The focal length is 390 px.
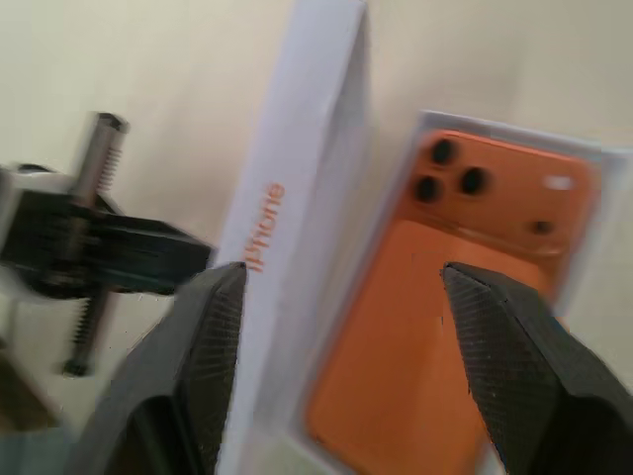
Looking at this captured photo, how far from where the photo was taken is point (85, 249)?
16.6cm

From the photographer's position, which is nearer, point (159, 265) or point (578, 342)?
point (578, 342)

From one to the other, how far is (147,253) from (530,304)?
0.469 ft

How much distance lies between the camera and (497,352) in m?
0.075

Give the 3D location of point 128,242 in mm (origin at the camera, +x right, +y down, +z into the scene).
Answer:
(-78, 3, 165)

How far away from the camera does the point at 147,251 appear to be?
0.164 meters

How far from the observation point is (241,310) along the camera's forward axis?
100 millimetres

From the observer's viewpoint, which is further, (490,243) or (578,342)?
(490,243)

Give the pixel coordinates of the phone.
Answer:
(444, 297)

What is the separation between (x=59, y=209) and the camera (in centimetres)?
15.7

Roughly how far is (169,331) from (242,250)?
6.7cm

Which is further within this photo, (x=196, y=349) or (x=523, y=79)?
(x=523, y=79)

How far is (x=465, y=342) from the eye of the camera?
0.092m

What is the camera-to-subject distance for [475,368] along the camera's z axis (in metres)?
0.085

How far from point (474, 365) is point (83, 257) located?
157mm

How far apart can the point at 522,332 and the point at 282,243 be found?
80 millimetres

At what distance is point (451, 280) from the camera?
100 millimetres

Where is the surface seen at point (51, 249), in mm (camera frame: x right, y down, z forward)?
(-105, 5, 156)
